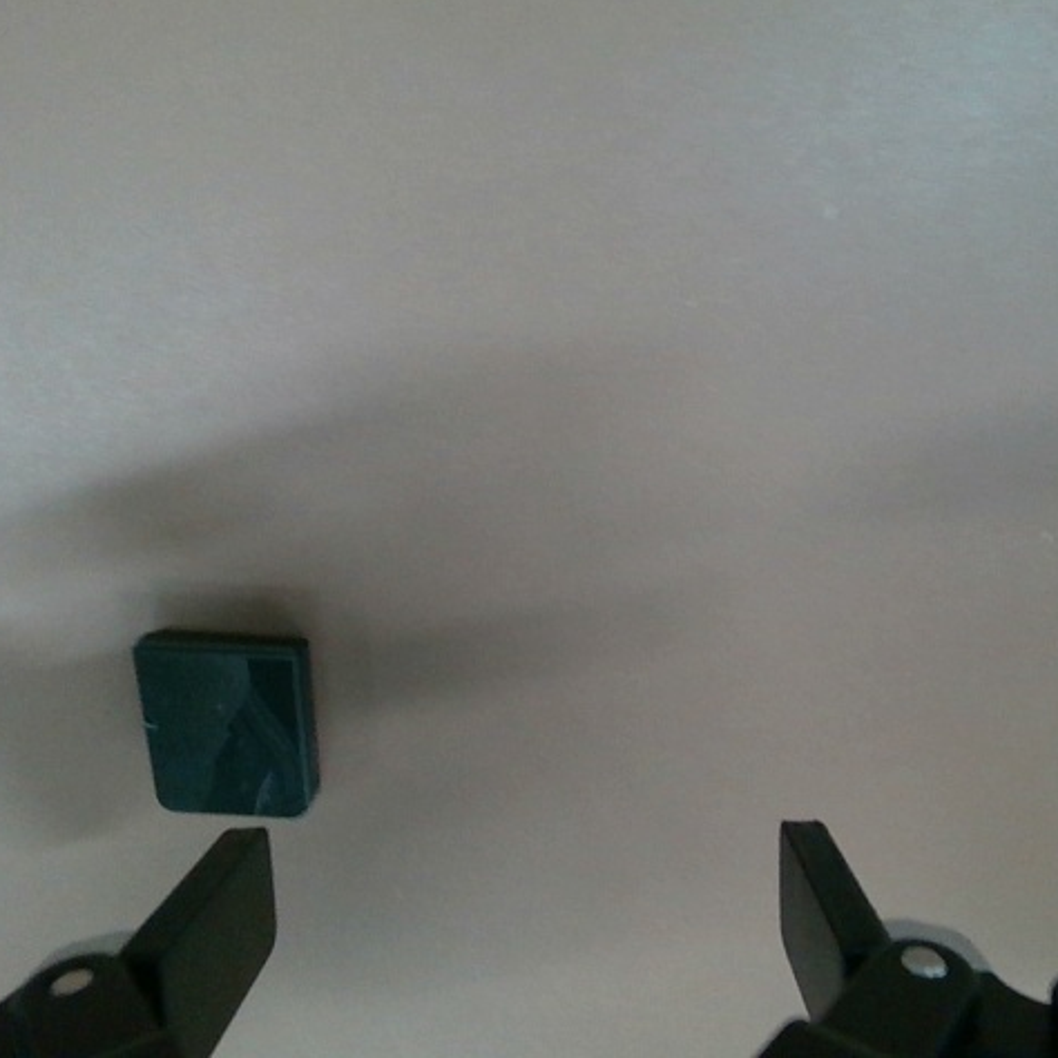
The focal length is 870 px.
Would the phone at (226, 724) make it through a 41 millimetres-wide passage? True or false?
false
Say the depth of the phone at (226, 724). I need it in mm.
374
